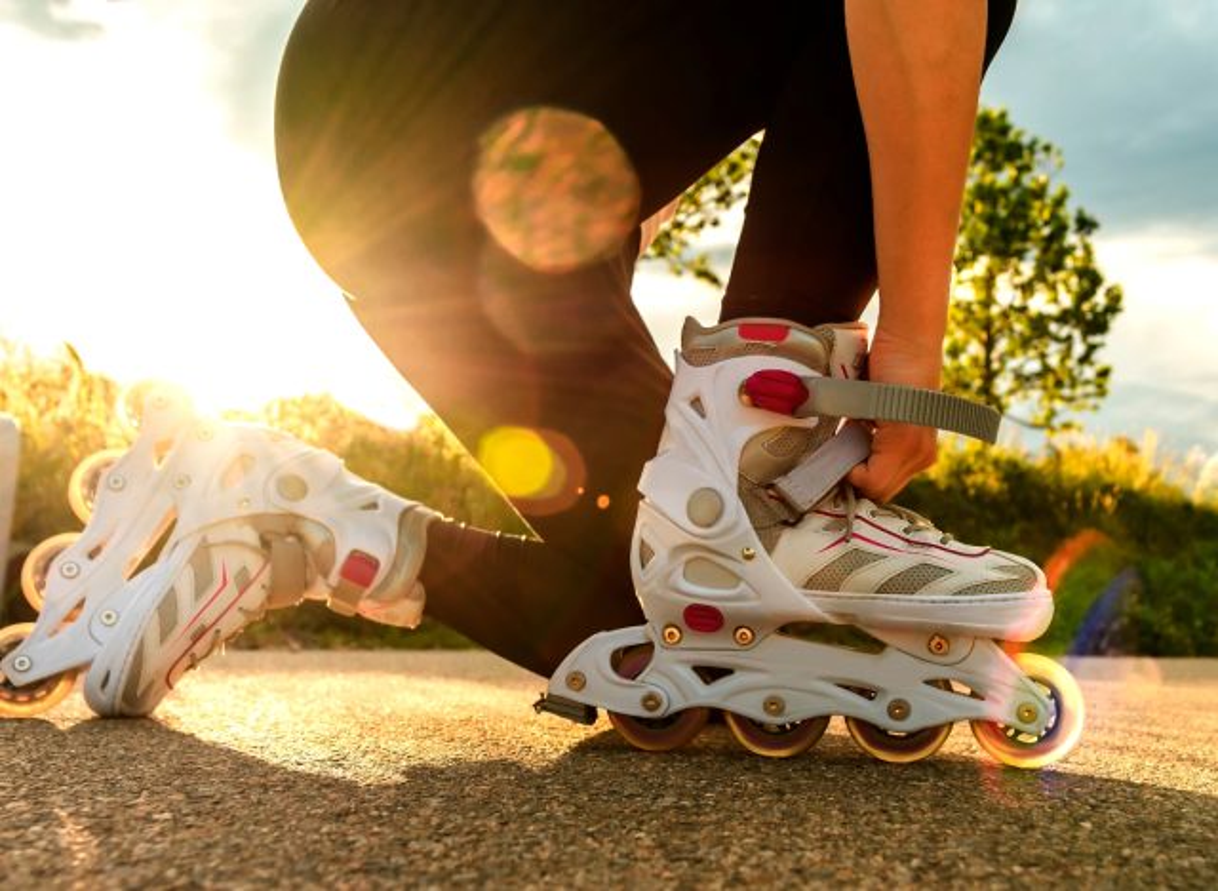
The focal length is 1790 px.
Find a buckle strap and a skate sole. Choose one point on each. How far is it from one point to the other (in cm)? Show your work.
Buckle strap: at (868, 402), depth ≈ 114.9 cm
Skate sole: at (944, 612), depth ≈ 113.5 cm
Gap across the image ≈ 14.1 cm
Depth gap = 114.9 - 113.5 = 1.4 cm
Straight-line distance = √(gap across the image² + depth gap²) = √(14.1² + 1.4²) = 14.2 cm
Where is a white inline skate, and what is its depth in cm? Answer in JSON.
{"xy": [811, 575], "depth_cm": 115.4}
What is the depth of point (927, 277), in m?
1.153
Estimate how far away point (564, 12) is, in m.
1.219
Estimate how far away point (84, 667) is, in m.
1.324
